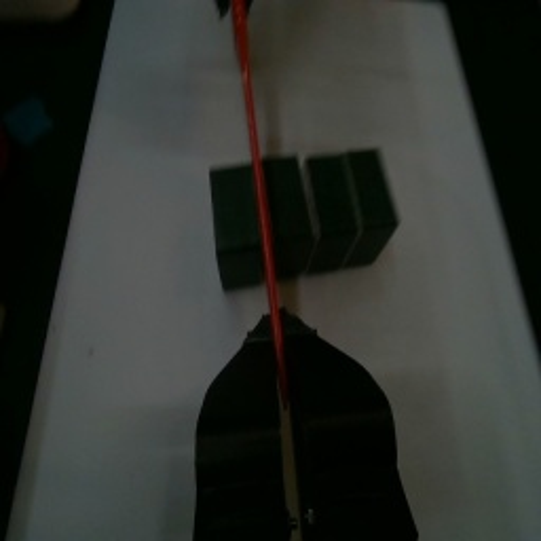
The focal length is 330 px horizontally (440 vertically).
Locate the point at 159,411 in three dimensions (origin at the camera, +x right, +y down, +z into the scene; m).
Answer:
(-0.048, 0.044, 0.141)

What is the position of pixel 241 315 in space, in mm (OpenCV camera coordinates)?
(-14, 14, 158)

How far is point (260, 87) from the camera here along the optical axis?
197 mm

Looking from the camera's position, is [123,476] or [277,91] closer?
[123,476]

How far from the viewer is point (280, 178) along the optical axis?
0.141m

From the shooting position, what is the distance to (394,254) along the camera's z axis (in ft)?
0.559

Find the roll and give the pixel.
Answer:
[339, 212]

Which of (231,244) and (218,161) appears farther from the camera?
(218,161)

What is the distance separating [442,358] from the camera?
6.06 inches

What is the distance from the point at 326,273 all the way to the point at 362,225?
0.109ft

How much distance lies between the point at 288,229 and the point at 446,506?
0.358 feet

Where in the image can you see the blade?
[265, 220]

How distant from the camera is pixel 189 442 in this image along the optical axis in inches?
5.43

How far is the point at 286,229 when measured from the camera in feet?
0.440

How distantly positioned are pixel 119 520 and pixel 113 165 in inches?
5.02

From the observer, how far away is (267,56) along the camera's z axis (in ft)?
0.671

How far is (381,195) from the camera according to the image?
0.142m
